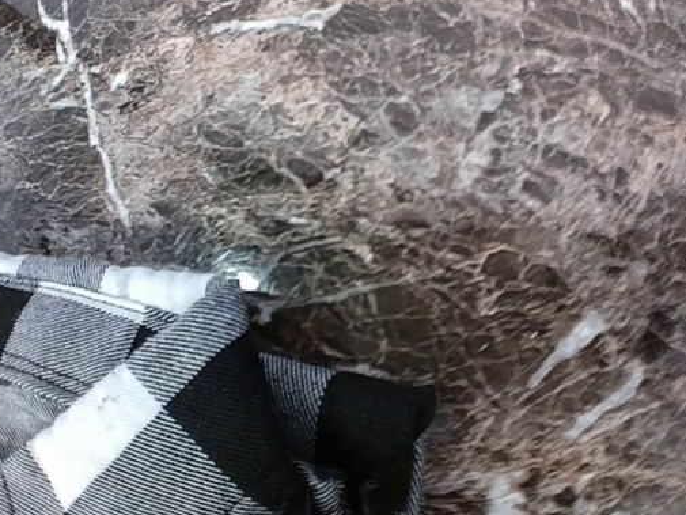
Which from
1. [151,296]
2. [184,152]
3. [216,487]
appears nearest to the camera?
[216,487]

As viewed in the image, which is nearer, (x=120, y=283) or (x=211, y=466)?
(x=211, y=466)

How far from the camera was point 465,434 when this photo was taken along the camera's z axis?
0.100 meters

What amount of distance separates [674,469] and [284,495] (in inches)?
3.60

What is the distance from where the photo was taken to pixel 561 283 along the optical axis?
10.1 cm

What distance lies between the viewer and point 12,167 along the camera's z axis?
6.39 inches

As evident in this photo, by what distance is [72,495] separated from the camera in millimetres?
81

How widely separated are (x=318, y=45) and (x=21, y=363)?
124mm

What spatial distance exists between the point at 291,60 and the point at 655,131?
0.345ft

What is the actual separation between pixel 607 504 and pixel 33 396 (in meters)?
0.145

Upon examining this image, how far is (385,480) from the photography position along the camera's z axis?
0.087m

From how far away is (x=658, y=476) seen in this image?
0.085m

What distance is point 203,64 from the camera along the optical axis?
0.462ft

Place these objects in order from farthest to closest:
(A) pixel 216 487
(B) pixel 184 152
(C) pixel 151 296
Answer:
(B) pixel 184 152, (C) pixel 151 296, (A) pixel 216 487

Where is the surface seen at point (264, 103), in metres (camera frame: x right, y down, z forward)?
(-0.023, -0.045, 0.131)

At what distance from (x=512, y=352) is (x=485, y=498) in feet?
0.116

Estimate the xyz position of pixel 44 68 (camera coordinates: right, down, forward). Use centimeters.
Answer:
(-13.5, -8.7, 17.0)

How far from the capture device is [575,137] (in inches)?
4.15

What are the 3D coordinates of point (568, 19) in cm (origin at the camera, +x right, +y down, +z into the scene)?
(6.5, -6.8, 11.1)

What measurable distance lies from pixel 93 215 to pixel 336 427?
0.361 ft

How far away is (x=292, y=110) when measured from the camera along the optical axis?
0.128 m

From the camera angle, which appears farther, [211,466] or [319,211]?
[319,211]
